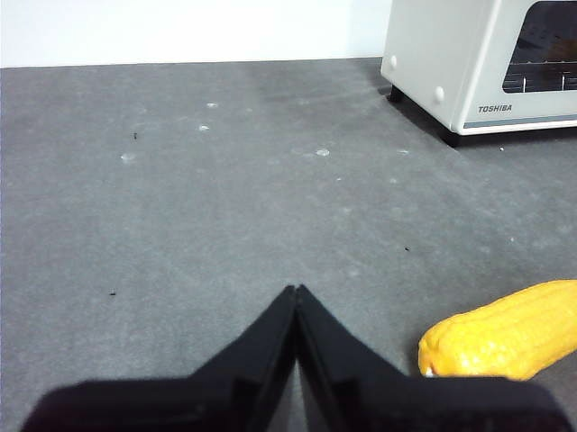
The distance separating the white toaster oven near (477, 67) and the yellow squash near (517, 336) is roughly 0.287 meters.
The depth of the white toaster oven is 0.399 meters.
